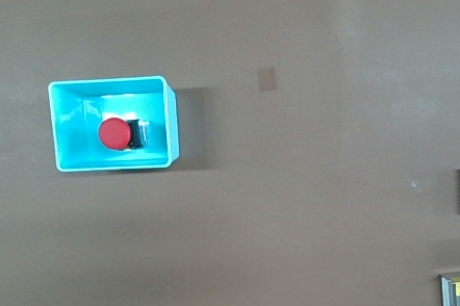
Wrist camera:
<question>will need to grip the red button at x=115, y=132, how wide is it</question>
<answer>38 mm</answer>
